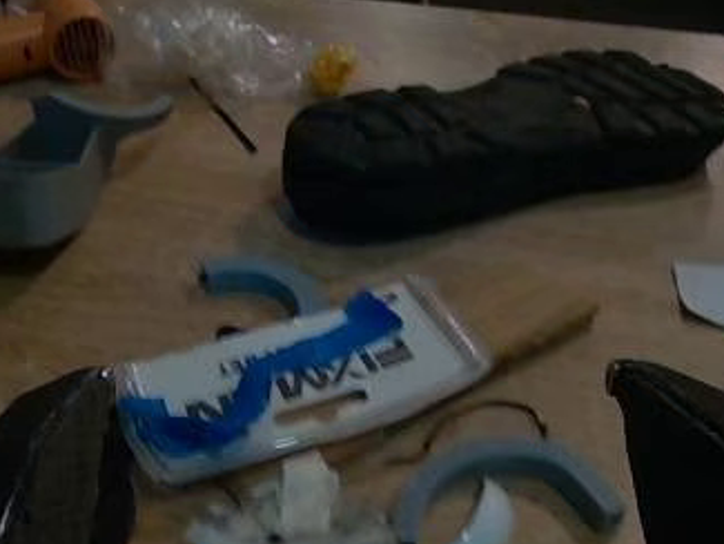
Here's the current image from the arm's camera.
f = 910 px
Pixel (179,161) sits 0.423 m from the camera.
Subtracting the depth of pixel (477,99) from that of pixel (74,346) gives -0.094 m.
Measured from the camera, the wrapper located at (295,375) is 0.271 m away.
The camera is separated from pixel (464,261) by 0.346 m.
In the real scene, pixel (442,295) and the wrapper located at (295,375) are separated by 0.063 m, point to point.
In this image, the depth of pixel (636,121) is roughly 0.399 m.
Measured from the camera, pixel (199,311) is 0.328 m away.
